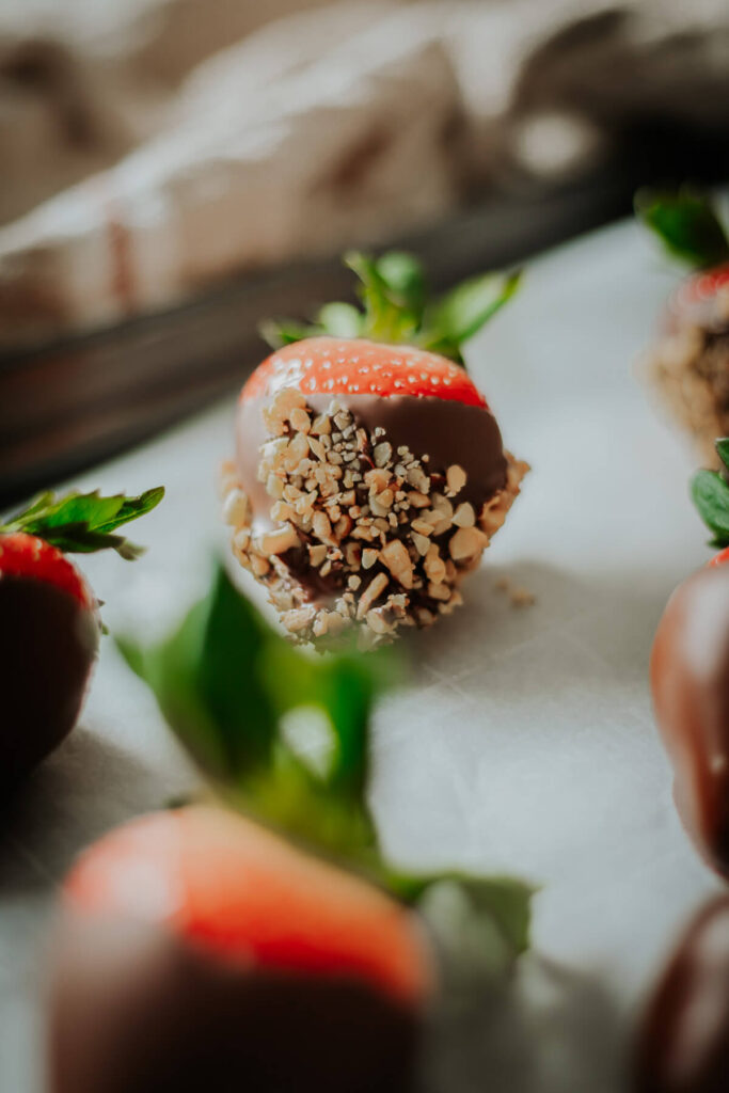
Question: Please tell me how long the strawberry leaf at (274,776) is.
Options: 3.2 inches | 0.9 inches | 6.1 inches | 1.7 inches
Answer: 1.7 inches

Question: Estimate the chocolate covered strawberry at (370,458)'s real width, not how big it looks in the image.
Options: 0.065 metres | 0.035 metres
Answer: 0.035 metres

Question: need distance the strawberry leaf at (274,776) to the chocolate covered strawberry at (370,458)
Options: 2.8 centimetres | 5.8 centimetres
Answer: 5.8 centimetres

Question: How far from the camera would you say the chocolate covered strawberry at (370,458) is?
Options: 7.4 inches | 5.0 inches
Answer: 7.4 inches

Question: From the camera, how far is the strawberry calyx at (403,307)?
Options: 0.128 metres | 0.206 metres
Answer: 0.206 metres

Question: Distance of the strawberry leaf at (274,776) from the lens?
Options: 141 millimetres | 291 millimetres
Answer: 141 millimetres

